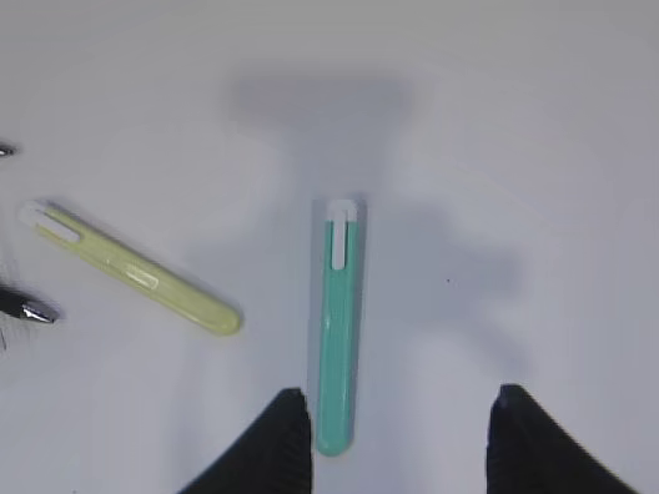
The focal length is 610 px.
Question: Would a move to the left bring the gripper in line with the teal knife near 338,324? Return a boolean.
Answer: True

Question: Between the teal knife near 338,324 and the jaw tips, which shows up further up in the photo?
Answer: The teal knife near 338,324

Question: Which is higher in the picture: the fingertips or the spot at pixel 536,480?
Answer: The fingertips

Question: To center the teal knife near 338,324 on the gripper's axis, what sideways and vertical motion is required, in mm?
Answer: 25 millimetres left and 72 millimetres down

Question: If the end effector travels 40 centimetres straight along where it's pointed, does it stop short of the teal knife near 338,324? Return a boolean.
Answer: False

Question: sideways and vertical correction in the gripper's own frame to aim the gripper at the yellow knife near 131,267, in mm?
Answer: 131 millimetres left and 52 millimetres down

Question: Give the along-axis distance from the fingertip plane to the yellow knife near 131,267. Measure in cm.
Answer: 19.0 centimetres

